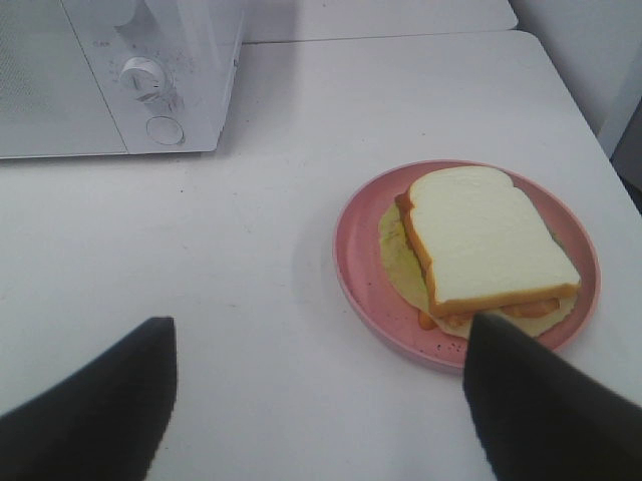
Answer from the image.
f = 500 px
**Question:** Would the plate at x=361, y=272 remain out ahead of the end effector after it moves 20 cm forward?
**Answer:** Yep

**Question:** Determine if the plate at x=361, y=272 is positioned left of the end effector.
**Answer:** Nope

